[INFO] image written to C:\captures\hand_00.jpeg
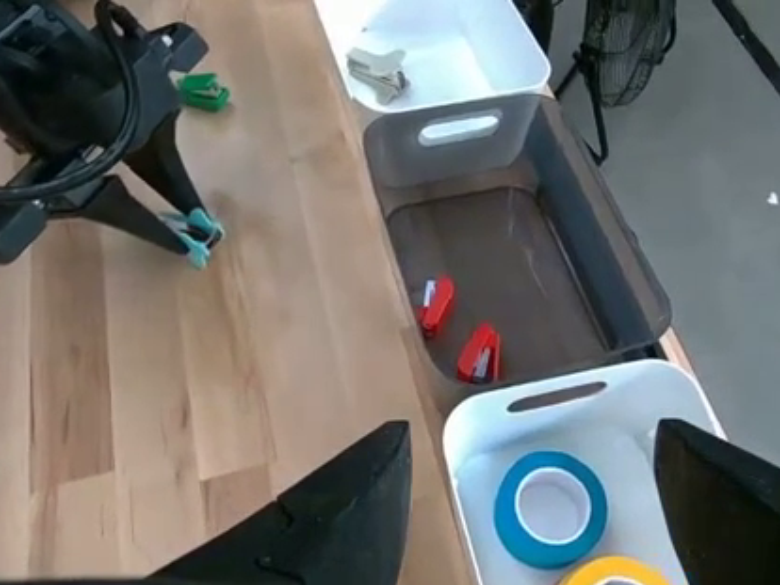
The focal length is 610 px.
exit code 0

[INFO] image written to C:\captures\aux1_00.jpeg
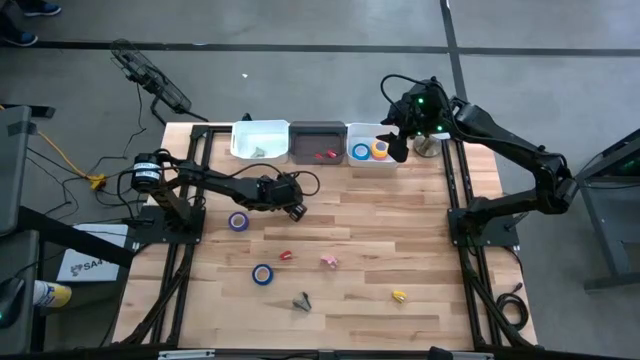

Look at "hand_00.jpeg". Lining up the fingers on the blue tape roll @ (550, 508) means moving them 28 mm right and 154 mm down.
